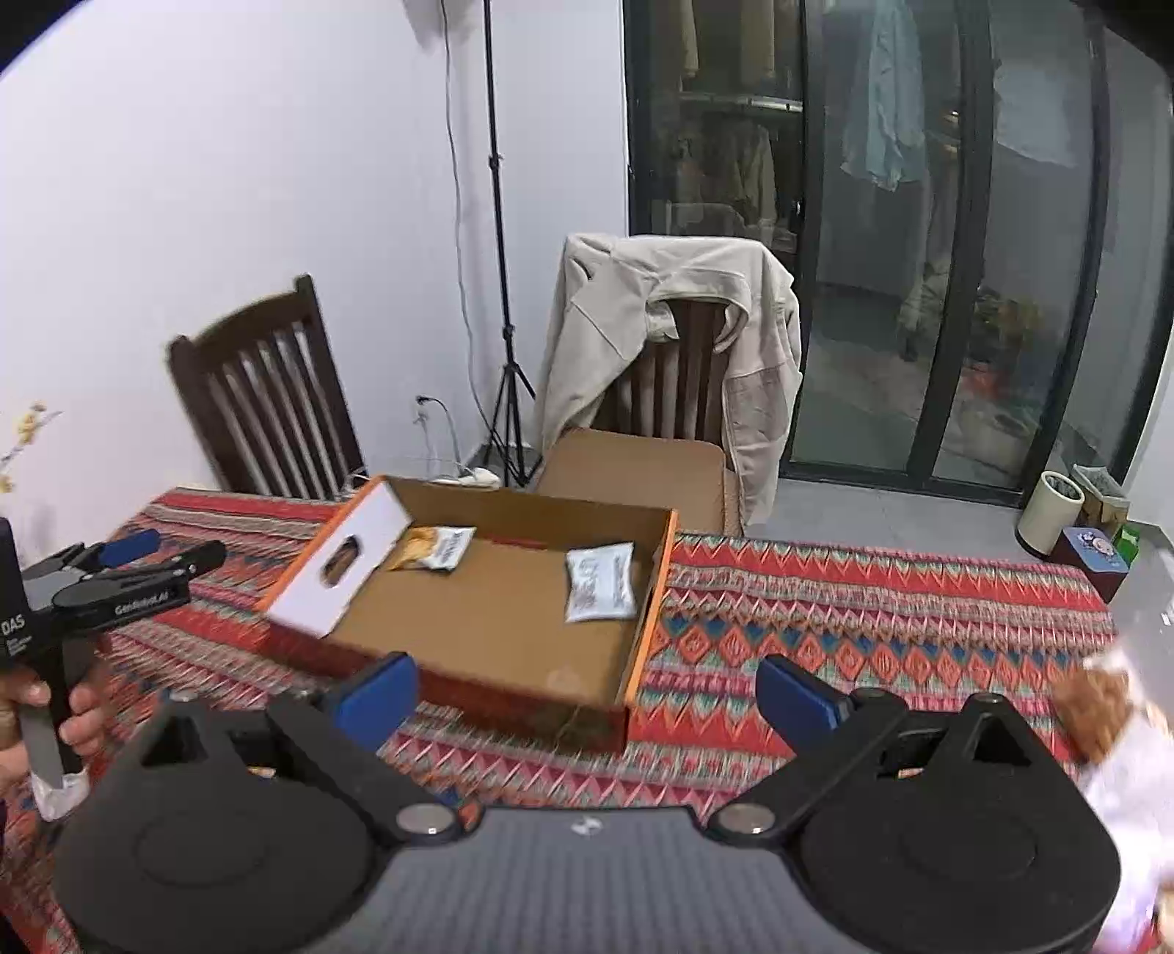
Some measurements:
In this image, the depth of the beige jacket at pixel (621, 311) is roughly 1058 millimetres.
The real-world width of the white snack packet at pixel (600, 581) is close to 60 millimetres.
The distance between the lens and the orange snack packet at pixel (434, 549) is 554 millimetres.
Given the light stand at pixel (507, 293) and the open cardboard box at pixel (507, 624), the farther one from the lens is the light stand.
Given the white snack packet at pixel (600, 581) and the dark wooden chair at pixel (265, 396), the farther one from the lens is the dark wooden chair.
